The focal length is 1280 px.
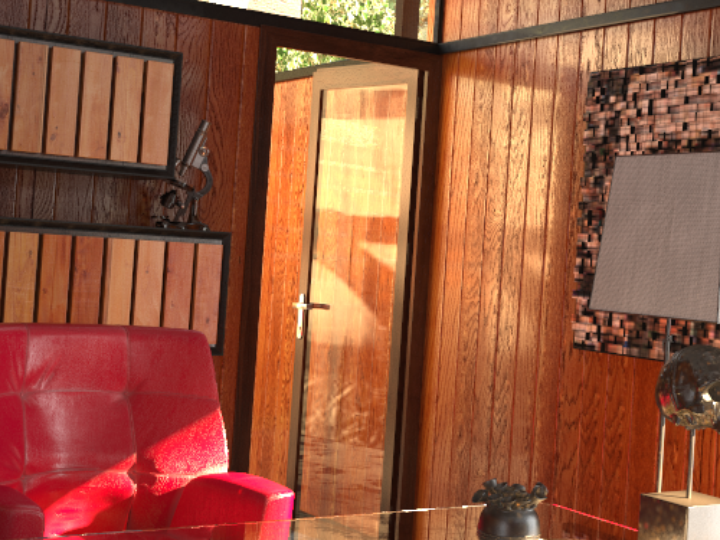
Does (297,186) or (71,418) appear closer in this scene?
(71,418)

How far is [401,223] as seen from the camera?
4869mm

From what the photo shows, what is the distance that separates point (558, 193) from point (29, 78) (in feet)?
5.45

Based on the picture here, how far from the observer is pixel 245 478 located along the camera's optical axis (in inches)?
112

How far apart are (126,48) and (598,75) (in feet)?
4.71

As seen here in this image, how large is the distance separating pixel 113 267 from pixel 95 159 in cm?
32

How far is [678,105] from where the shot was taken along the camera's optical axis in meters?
3.59

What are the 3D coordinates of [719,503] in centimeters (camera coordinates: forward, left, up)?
(216, -62, -40)

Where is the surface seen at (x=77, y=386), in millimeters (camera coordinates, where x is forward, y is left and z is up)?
(3101, 660, -273)

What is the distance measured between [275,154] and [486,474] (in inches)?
85.5

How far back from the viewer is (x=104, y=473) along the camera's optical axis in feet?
10.1

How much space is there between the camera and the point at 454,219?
15.3 feet

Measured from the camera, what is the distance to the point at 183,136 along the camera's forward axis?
4.32 metres

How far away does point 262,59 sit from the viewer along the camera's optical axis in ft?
14.6

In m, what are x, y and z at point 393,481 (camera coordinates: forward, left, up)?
(4.86, -0.13, -0.80)

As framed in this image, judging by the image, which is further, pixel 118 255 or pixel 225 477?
pixel 118 255

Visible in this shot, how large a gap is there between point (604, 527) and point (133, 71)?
2.08 meters

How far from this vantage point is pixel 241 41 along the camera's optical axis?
14.4 feet

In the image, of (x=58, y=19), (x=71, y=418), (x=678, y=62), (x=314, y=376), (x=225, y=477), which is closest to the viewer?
(x=225, y=477)

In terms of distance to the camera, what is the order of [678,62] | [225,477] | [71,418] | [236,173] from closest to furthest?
[225,477] < [71,418] < [678,62] < [236,173]

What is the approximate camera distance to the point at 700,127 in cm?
350

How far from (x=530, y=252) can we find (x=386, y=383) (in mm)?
939

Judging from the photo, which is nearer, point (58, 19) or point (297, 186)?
point (58, 19)
